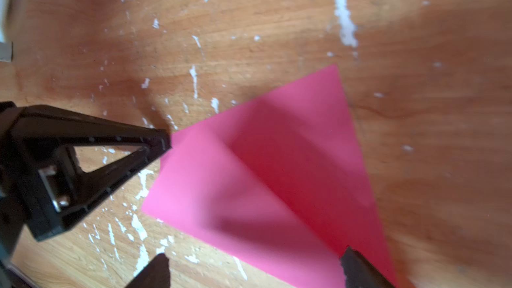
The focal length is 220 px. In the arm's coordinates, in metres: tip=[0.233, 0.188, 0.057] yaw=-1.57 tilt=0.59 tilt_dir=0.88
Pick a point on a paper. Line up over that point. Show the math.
Paper: at (262, 186)
Where the gripper would land: (292, 221)
Offset right in the picture ≈ -0.021 m
Offset up in the picture ≈ 0.017 m
Picture right, in the arm's axes = (cos(yaw), sin(yaw)) = (cos(-1.57), sin(-1.57)) = (0.001, -1.000)
Picture up, in the arm's axes = (-sin(yaw), cos(yaw)) = (1.000, 0.001)
Move = offset right × picture right + offset up × picture up = -0.021 × (0.001, -1.000) + 0.017 × (1.000, 0.001) = (0.017, 0.021) m
Goal = tip + move = (0.233, 0.188) + (0.017, 0.021) = (0.250, 0.209) m
Length of the move = √(0.017² + 0.021²) = 0.027 m
Lined up before moving (within 0.02 m)? 0.027 ≥ 0.02, so no
